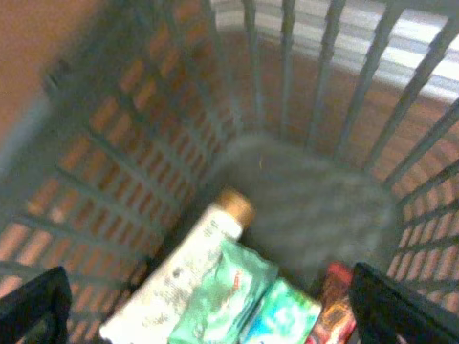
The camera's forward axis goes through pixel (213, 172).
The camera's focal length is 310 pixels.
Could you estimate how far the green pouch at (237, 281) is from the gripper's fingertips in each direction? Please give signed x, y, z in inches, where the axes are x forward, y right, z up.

[8.5, 1.0, -3.0]

